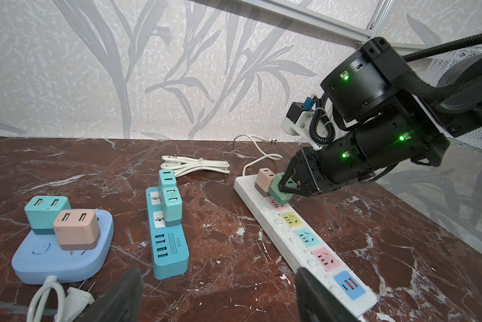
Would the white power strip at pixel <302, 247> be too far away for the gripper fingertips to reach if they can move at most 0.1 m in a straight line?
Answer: yes
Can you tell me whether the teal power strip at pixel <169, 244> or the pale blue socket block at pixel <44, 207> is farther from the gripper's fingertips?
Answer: the pale blue socket block
